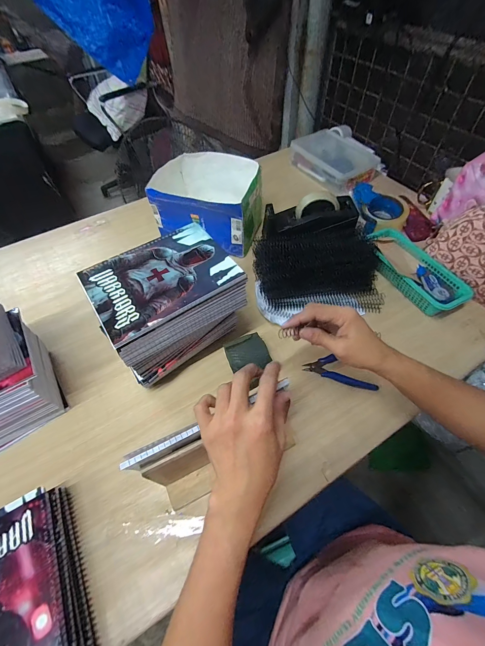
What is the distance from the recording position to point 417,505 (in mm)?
1266

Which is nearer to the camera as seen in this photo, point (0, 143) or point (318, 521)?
point (318, 521)

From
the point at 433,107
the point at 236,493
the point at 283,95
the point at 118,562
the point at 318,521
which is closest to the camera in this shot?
the point at 236,493

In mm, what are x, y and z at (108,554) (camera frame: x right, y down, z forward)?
(-175, 303, 367)

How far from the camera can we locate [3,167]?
174.8 centimetres

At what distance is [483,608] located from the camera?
7.20 inches

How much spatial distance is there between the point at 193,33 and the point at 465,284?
1374 millimetres

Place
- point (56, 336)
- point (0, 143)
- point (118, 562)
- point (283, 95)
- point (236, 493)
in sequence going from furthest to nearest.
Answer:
point (0, 143) > point (283, 95) > point (56, 336) > point (118, 562) > point (236, 493)

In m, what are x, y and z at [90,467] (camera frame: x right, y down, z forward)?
(-0.232, 0.222, 0.431)

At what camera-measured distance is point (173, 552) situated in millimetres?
369

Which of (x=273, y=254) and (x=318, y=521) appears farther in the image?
(x=273, y=254)

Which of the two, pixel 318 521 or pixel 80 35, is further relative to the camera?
pixel 80 35

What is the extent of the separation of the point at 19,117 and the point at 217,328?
82.73 inches

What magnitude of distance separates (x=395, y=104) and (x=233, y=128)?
2.182 feet

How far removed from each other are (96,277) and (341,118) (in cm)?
102.3

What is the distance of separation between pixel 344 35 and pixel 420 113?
1.112ft

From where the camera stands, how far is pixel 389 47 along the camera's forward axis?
2.402 feet

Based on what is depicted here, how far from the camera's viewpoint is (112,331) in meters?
0.354

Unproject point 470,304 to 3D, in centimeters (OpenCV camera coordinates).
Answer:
(47.7, -3.9, 58.8)

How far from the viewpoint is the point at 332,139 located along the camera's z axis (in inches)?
35.84

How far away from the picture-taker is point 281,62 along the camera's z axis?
929 millimetres

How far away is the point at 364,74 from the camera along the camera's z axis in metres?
0.820

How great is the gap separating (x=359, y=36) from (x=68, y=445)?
1.208 m
